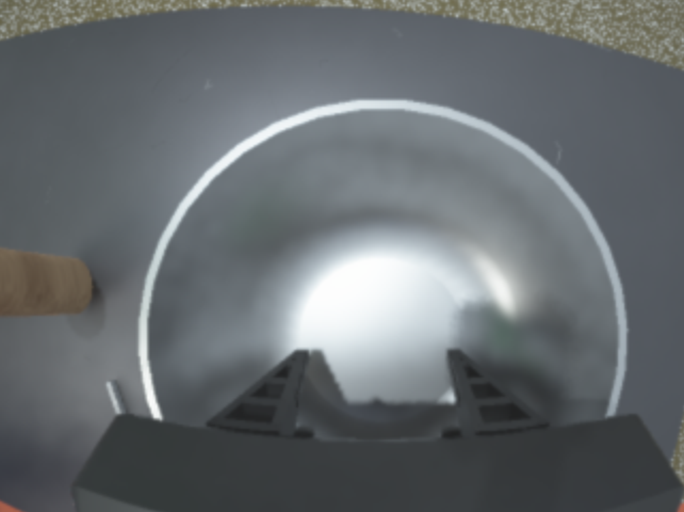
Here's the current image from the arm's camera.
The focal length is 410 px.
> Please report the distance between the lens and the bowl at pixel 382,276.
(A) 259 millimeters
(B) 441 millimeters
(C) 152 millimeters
C
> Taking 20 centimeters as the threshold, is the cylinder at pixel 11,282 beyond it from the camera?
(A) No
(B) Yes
A
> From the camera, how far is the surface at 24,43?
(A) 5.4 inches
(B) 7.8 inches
B
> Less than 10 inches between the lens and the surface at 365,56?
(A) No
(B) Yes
B
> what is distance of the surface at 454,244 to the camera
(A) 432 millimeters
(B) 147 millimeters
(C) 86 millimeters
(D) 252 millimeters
B
